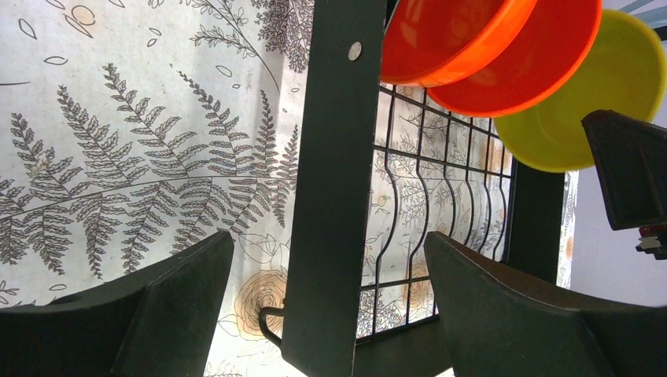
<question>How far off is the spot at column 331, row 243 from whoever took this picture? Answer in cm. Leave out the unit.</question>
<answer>14.6</answer>
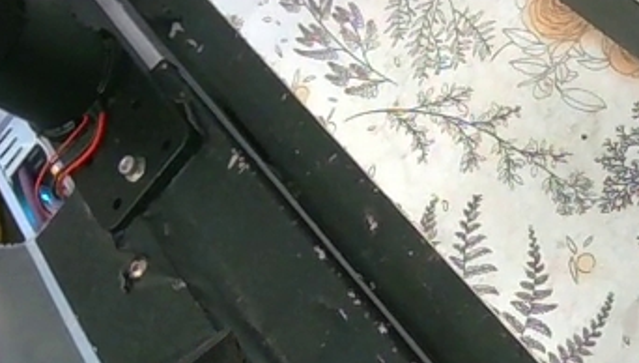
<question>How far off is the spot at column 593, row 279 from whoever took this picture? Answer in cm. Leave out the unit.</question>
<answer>28.3</answer>
